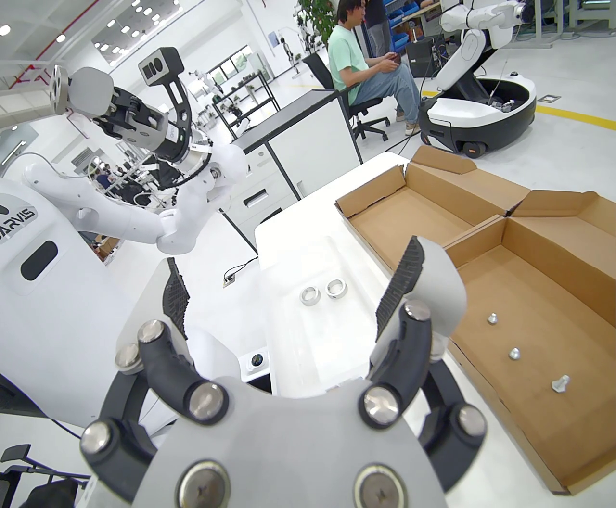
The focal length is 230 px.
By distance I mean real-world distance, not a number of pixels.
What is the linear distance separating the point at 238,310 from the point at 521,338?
1.56 metres

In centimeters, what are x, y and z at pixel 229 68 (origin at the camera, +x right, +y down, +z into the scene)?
(-143.6, -385.8, 492.0)

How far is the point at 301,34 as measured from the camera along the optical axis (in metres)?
4.45

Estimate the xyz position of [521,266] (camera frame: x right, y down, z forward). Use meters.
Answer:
(0.400, 0.038, 0.379)

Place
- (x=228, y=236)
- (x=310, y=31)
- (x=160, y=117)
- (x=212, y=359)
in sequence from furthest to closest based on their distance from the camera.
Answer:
1. (x=310, y=31)
2. (x=228, y=236)
3. (x=212, y=359)
4. (x=160, y=117)

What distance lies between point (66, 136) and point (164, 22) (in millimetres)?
3147

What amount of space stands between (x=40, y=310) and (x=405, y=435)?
0.43 meters

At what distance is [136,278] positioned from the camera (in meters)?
2.88

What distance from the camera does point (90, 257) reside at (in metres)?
0.38

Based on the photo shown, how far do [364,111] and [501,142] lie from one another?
4.231 ft

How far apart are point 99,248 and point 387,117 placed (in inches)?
185.70

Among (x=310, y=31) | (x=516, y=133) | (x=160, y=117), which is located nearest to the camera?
(x=160, y=117)

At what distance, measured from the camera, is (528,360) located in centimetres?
29.3

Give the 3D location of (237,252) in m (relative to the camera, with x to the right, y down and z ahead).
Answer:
(-0.547, 0.067, 2.185)

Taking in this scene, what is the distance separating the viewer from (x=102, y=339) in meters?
0.36

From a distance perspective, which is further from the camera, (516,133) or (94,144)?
(94,144)

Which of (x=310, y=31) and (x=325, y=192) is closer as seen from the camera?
(x=325, y=192)

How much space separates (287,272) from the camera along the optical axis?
26.31 inches

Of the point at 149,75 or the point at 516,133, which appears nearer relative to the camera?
the point at 149,75

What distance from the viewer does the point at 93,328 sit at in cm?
34.8

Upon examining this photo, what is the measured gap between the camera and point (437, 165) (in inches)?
26.23

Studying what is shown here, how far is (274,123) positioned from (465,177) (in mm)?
793

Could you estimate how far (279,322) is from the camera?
55.6cm
